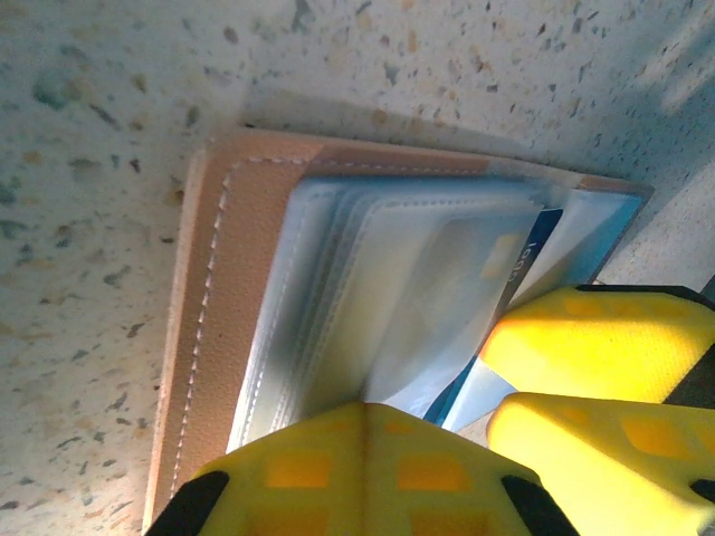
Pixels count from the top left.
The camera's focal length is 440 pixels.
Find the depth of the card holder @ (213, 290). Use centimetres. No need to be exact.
6
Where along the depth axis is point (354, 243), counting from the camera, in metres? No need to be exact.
0.06
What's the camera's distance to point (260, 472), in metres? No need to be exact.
0.06
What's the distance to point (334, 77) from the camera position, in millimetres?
59
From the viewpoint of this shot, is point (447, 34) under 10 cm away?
yes
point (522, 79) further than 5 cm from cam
yes
